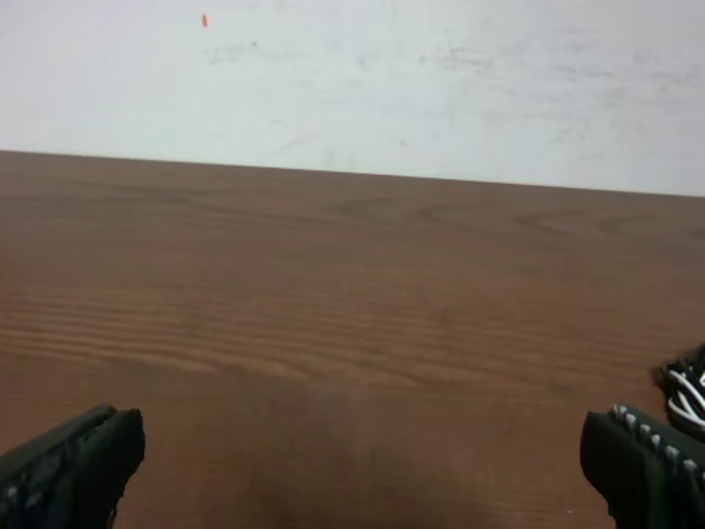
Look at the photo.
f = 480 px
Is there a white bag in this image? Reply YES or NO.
NO
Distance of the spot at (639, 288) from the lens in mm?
Roughly 418 millimetres
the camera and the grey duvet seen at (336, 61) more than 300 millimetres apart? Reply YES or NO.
This photo doesn't show any grey duvet.
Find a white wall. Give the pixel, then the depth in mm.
(407, 74), 536 millimetres
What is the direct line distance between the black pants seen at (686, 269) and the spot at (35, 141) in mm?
I can't find the black pants in this picture.
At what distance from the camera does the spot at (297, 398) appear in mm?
Roughly 302 millimetres
